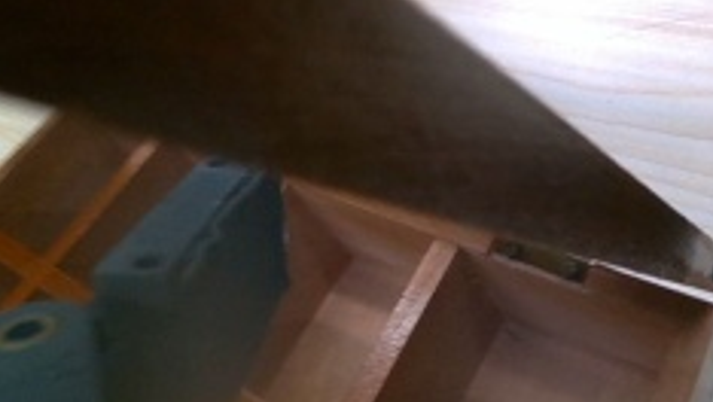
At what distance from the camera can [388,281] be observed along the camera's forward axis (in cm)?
23.5

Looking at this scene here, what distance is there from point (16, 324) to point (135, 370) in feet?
0.039

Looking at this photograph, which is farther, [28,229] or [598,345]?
[28,229]

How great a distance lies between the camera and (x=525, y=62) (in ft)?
0.883

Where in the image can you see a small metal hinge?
(540, 260)

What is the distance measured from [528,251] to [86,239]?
0.159m

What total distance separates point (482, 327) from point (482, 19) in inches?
6.12

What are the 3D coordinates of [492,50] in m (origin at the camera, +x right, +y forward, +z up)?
(0.059, 0.281, 0.066)

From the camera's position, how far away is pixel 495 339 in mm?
207

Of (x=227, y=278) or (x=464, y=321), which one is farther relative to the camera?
(x=464, y=321)

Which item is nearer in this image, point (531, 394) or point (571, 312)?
point (571, 312)

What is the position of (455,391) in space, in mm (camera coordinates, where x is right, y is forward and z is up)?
(29, 194, -55)

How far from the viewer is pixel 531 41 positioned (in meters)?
0.274

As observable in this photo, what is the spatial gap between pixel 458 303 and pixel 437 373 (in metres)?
0.020

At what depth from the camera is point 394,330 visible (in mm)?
168

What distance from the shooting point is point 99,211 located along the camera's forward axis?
0.817ft

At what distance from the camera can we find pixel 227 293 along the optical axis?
0.079m

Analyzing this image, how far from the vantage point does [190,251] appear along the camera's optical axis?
0.239 ft
